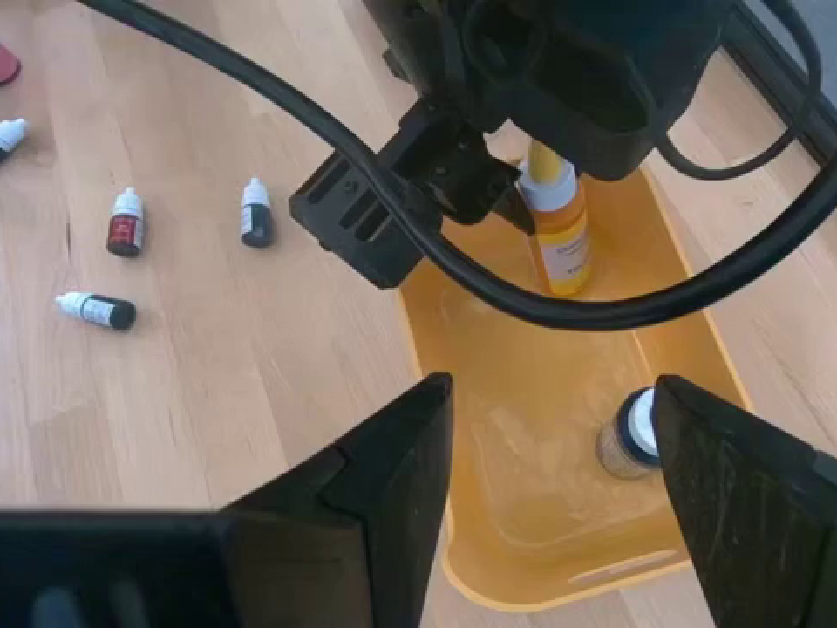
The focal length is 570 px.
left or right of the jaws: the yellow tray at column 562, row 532 right
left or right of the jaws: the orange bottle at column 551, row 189 right
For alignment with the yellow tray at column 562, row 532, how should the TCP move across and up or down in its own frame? right by 2.4 cm and down by 15.8 cm
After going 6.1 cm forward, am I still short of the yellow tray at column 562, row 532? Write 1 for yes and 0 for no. 1
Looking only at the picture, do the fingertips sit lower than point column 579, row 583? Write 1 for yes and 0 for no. 0
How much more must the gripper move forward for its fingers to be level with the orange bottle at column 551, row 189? 16.9 cm
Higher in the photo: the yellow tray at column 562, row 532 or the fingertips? the fingertips
